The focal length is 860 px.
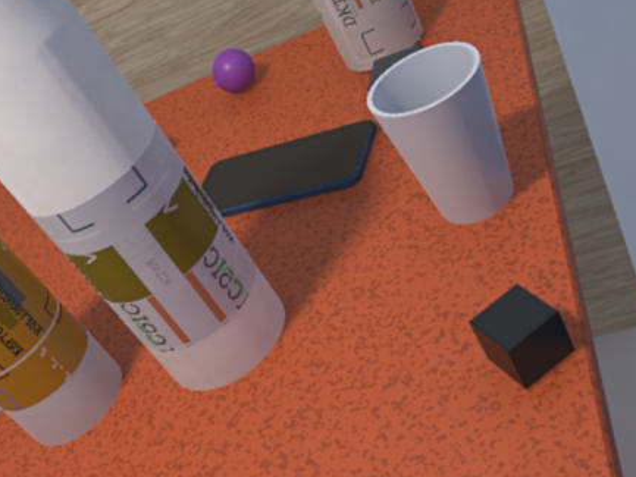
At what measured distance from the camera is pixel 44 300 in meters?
0.54

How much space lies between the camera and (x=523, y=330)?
41.4 centimetres

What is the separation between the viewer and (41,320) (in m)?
0.54

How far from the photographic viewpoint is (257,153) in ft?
2.39

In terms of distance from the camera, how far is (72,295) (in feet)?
2.34

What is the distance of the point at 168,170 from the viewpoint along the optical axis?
478mm

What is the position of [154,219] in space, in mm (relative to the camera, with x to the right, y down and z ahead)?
(-90, -10, 472)

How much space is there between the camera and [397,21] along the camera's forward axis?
2.399 ft

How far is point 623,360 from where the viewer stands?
1.48 meters

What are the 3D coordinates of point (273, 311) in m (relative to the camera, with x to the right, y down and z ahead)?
(-0.028, 0.047, 0.548)

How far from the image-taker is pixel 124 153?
45.3cm
